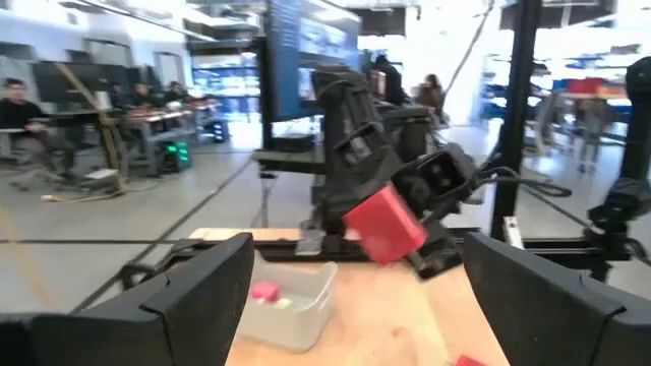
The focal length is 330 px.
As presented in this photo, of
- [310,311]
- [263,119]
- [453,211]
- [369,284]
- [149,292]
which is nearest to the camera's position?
[149,292]

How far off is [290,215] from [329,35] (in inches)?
81.64

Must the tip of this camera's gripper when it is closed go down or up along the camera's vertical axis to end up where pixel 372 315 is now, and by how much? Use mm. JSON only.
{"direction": "down", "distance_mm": 205}

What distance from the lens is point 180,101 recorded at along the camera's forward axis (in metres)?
5.264

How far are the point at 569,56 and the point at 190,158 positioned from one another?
5.747 m

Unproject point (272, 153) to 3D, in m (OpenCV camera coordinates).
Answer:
(-0.202, -0.119, 1.184)

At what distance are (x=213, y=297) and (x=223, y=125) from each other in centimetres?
592.8

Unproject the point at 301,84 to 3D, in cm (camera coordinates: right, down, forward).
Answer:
(-9.3, -35.2, 114.4)

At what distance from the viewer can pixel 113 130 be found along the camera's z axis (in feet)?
12.598

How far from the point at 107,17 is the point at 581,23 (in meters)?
6.807

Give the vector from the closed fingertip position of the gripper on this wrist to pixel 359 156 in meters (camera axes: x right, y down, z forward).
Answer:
(0.025, -0.053, 0.257)

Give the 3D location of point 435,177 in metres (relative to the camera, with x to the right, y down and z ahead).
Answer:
(0.118, -0.010, 0.362)

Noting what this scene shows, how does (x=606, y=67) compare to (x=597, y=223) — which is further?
(x=606, y=67)

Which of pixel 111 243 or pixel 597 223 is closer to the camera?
pixel 597 223

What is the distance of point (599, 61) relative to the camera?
452.8 cm

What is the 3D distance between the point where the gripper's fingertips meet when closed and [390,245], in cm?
18.3

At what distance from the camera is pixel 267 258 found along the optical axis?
730mm

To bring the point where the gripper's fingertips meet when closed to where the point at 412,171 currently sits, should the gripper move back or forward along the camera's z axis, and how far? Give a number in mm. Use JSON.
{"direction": "forward", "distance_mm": 254}

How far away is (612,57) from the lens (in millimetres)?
4419

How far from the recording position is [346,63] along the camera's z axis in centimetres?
140.5

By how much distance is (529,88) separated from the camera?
2.061ft

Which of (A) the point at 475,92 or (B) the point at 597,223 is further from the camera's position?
(A) the point at 475,92

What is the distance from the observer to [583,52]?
459.7 centimetres

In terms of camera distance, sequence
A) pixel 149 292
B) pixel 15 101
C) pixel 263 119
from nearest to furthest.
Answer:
pixel 149 292
pixel 263 119
pixel 15 101

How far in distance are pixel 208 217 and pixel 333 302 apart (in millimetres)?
2708

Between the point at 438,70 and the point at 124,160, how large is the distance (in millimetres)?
4557

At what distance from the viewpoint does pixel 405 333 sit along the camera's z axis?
52.5cm
